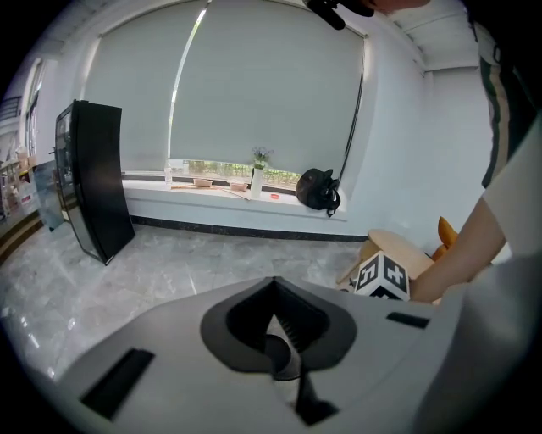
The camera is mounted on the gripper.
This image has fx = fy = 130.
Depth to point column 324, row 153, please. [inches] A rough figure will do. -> Looks like 46 in.
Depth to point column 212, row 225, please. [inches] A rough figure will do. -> Looks like 44 in.
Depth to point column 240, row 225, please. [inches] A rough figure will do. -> Looks like 45 in.
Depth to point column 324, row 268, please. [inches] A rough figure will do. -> Looks like 39 in.
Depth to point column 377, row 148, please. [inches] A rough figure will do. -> Looks like 38 in.
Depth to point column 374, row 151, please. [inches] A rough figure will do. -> Looks like 38 in.
